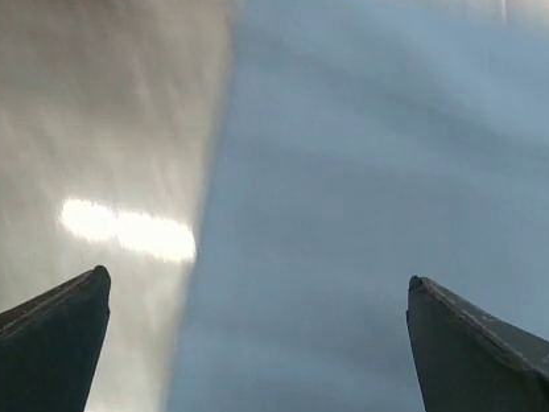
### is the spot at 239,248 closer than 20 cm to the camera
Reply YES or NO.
NO.

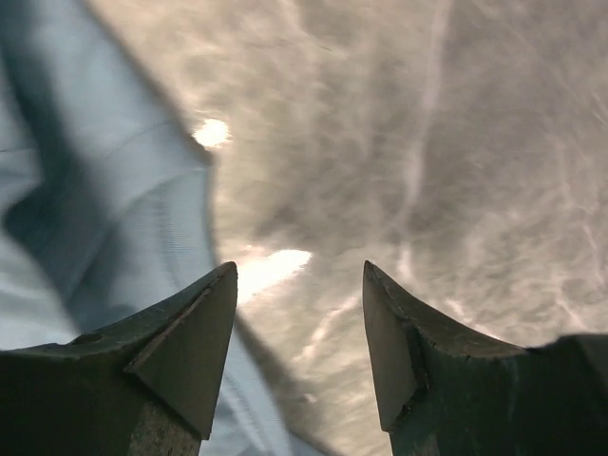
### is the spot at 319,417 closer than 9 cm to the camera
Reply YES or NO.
NO.

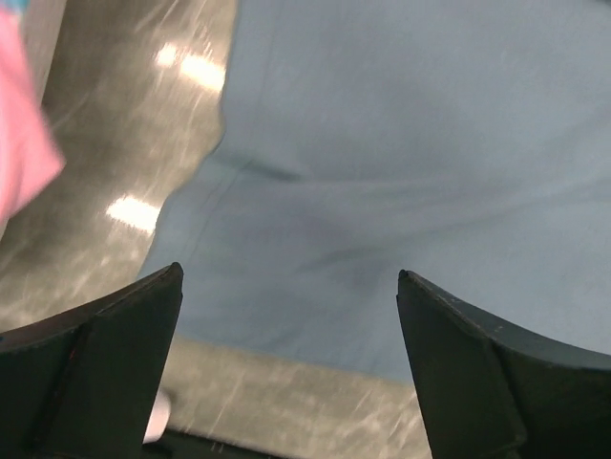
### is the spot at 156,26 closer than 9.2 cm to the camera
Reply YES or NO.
NO.

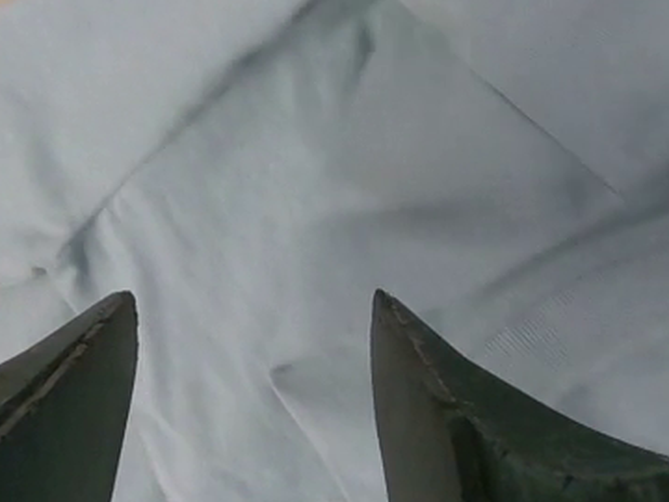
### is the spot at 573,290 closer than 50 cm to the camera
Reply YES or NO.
YES.

